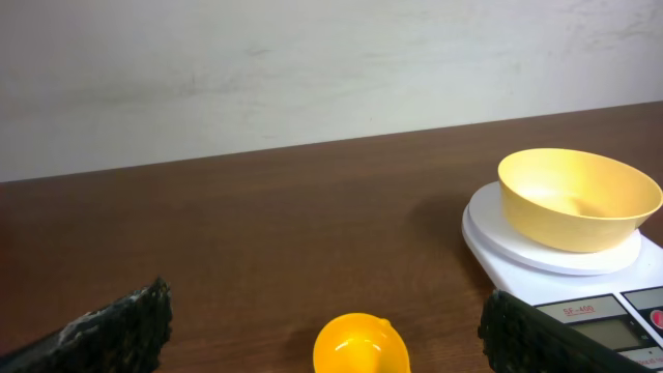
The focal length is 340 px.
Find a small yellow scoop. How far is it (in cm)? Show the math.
Position in the image: (359, 346)
Edge pixels: (315, 342), (403, 342)
Apparent size = 403 - 315 = 88 px
Actual size ≈ 6.1 cm
Distance = focal length * actual size / apparent size = 340 * 6.1 / 88 = 23.6 cm
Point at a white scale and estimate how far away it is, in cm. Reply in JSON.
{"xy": [597, 289], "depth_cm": 26.3}
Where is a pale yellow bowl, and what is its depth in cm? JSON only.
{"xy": [578, 198], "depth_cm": 33.1}
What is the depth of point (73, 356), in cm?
6.1
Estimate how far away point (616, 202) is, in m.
0.301
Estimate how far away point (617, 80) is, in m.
0.620
